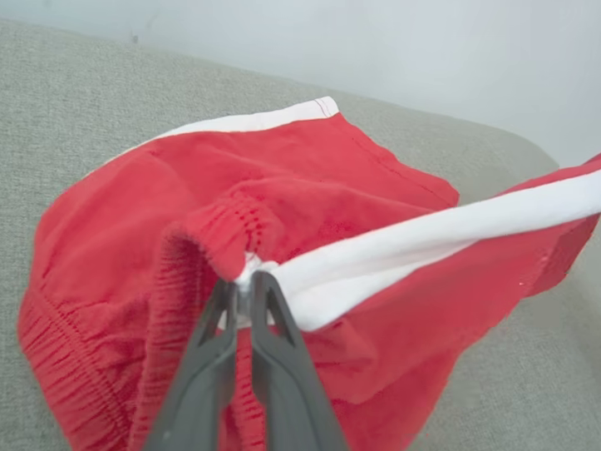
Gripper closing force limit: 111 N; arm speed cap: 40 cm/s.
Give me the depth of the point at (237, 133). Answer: 10.3 inches
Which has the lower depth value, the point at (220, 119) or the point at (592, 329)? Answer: the point at (220, 119)
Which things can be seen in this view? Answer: A gripper, a red and white garment, a grey surface and a pale background
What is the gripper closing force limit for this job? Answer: 111 N
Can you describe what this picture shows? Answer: A dark gripper is pinching a red garment with white trim that lies partly bunched up on a grey surface, with one part stretched off to the right.
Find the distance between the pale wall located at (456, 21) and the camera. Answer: 22.7 inches
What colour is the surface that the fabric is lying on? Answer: Grey
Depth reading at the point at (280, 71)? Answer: 21.5 inches
